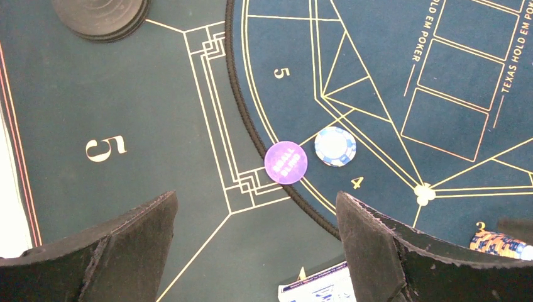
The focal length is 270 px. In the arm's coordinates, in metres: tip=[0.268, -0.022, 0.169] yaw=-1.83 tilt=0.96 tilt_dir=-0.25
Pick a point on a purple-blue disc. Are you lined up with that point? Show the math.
Purple-blue disc: at (286, 162)
Spot straight below the gripper: (263, 191)
Gap right in the picture ≈ 0.025 m
Gap up in the picture ≈ 0.032 m
Picture right, in the arm's axes = (cos(yaw), sin(yaw)) = (cos(-1.83), sin(-1.83)) = (-0.256, -0.967)
Picture up, in the arm's axes = (-sin(yaw), cos(yaw)) = (0.967, -0.256)
Move = gap right * picture right + gap up * picture up = 0.025 * (-0.256, -0.967) + 0.032 * (0.967, -0.256) = (0.025, -0.032) m
New position = tip + move = (0.268, -0.022) + (0.025, -0.032) = (0.293, -0.054) m
Distance to move = sqrt(0.025^2 + (-0.032)^2) = 0.041 m
Lined up (within 0.02 m)? 0.041 >= 0.02, so no
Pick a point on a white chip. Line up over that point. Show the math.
White chip: at (335, 146)
Spot straight below the gripper: (263, 191)
Gap right in the picture ≈ 0.076 m
Gap up in the picture ≈ 0.049 m
Picture right, in the arm's axes = (cos(yaw), sin(yaw)) = (cos(-1.83), sin(-1.83)) = (-0.256, -0.967)
Picture up, in the arm's axes = (-sin(yaw), cos(yaw)) = (0.967, -0.256)
Move = gap right * picture right + gap up * picture up = 0.076 * (-0.256, -0.967) + 0.049 * (0.967, -0.256) = (0.028, -0.086) m
New position = tip + move = (0.268, -0.022) + (0.028, -0.086) = (0.296, -0.108) m
Distance to move = sqrt(0.028^2 + (-0.086)^2) = 0.090 m
Already lined up (within 0.02 m)? 0.090 >= 0.02, so no
